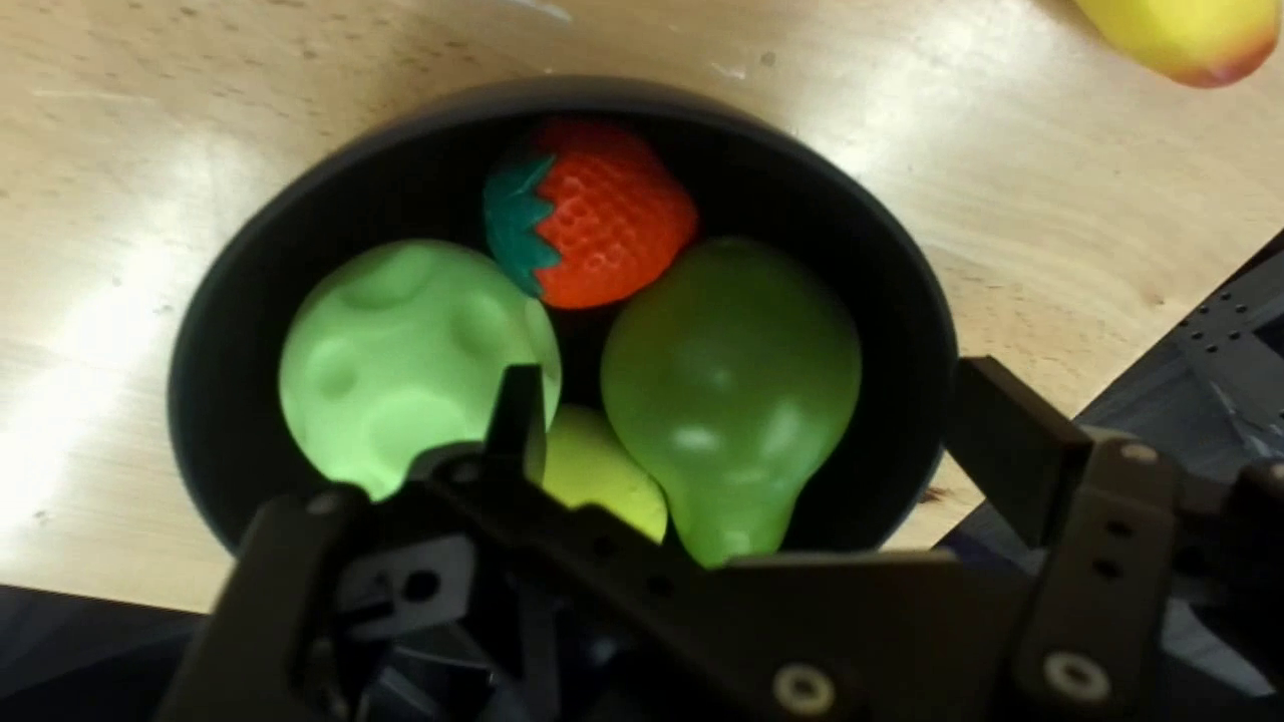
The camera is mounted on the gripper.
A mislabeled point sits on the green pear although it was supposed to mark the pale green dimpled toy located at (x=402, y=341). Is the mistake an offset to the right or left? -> right
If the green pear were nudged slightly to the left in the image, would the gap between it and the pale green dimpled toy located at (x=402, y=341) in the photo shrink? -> yes
